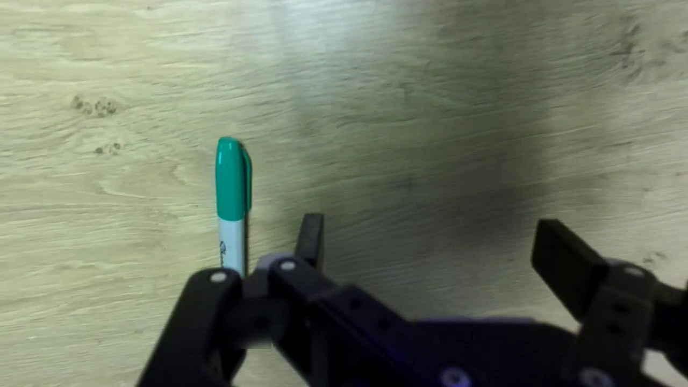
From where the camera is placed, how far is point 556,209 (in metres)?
0.286

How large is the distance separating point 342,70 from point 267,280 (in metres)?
0.166

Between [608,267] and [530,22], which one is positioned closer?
[608,267]

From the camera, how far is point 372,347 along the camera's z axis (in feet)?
0.260

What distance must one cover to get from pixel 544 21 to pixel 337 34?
0.412ft

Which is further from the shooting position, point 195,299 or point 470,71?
point 470,71

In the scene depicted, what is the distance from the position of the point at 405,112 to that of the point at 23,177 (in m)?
0.251

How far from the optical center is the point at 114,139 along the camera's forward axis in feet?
0.824

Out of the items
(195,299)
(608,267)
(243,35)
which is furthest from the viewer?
(243,35)

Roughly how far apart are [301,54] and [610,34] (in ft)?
0.626

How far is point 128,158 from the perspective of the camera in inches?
10.07

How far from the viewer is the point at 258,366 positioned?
32.4 cm

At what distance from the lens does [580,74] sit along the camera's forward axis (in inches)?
9.91

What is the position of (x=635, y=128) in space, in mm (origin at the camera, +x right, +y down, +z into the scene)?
(195, -45, 267)

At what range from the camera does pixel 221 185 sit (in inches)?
9.82

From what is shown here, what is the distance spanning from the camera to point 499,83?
0.823 ft

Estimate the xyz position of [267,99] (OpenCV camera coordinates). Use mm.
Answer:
(-50, -60, 247)

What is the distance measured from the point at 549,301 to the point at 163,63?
1.073 ft

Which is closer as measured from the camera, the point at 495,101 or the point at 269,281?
the point at 269,281

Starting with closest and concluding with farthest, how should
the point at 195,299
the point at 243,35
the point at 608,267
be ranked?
the point at 195,299 → the point at 608,267 → the point at 243,35

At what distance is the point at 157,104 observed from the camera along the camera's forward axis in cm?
24.5

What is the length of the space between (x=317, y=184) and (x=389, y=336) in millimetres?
194

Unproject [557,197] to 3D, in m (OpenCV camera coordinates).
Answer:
(0.151, 0.002, 0.283)
